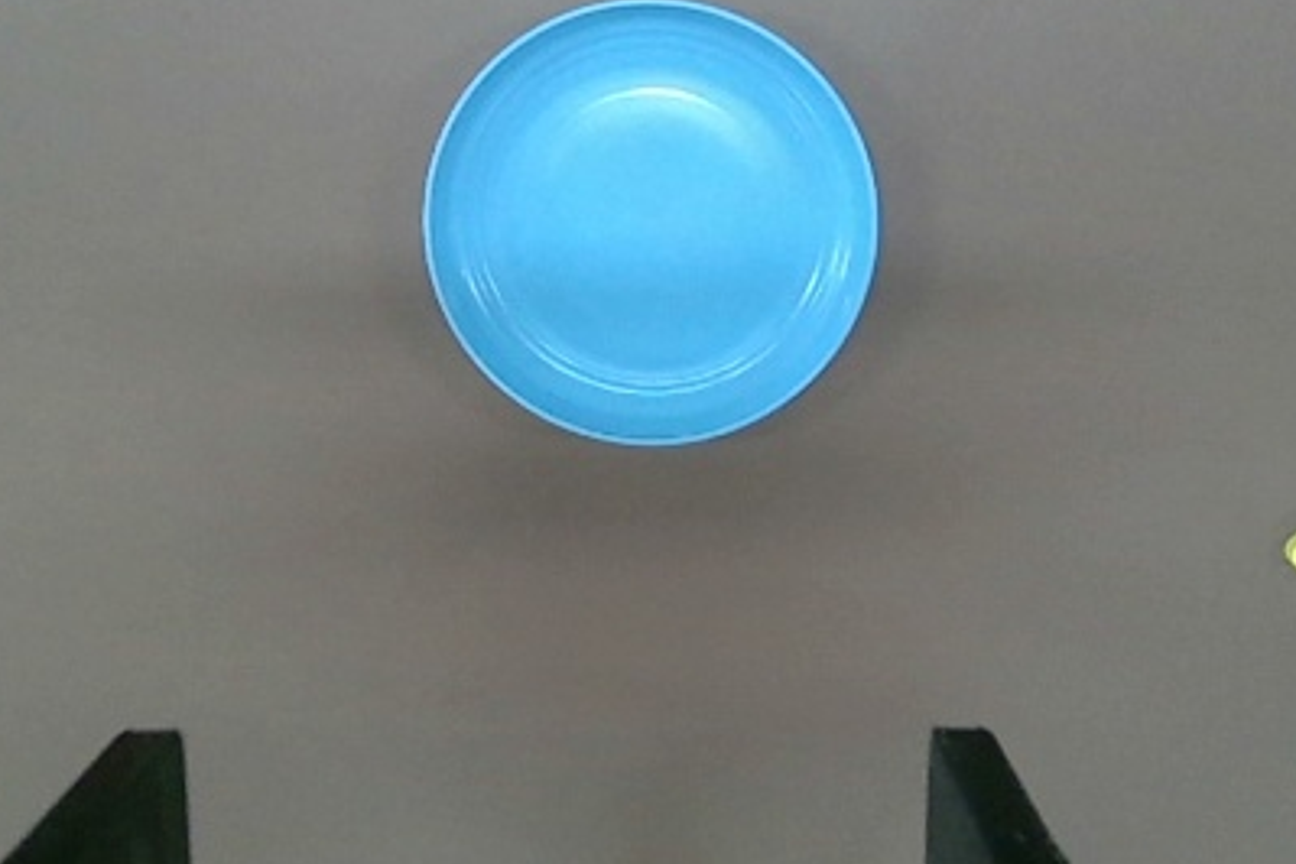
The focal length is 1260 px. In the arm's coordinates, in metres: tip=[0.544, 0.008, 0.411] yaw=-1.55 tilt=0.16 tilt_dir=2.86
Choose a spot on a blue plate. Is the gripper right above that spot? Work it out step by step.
Blue plate: pixel (648, 219)
Spot straight below the gripper: (660, 201)
Offset right in the picture ≈ -0.006 m
Offset up in the picture ≈ -0.009 m
Picture right, in the arm's axes = (cos(yaw), sin(yaw)) = (cos(-1.55), sin(-1.55)) = (0.021, -1.000)
Picture up, in the arm's axes = (-sin(yaw), cos(yaw)) = (1.000, 0.021)
Move = offset right × picture right + offset up × picture up = -0.006 × (0.021, -1.000) + (-0.009) × (1.000, 0.021) = (-0.009, 0.006) m
New position = tip + move = (0.544, 0.008) + (-0.009, 0.006) = (0.535, 0.014) m
Length of the move = √((-0.009)² + 0.006²) = 0.011 m
Lined up (within 0.02 m)? 0.011 < 0.02, so yes
